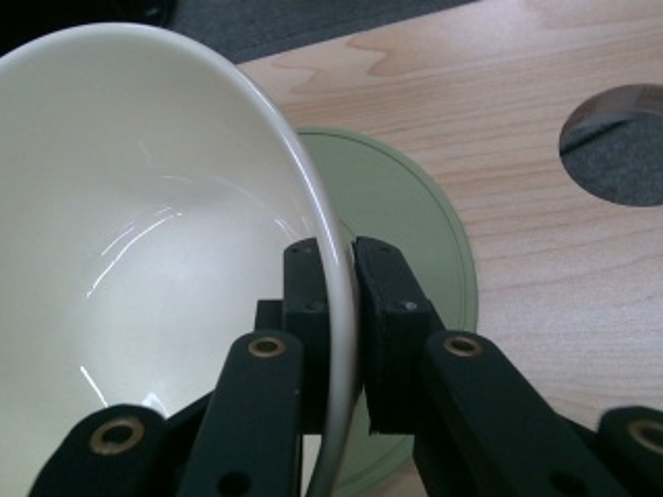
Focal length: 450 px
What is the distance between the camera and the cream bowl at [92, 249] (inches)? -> Roughly 6 in.
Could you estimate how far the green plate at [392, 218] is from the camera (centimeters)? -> 18 cm from the camera.
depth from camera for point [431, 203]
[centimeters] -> Somewhere near 18 cm.
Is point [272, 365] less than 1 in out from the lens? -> No.
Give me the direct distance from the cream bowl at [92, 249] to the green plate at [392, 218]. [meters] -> 0.12 m or so.
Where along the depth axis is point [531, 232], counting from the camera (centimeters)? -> About 17 cm.
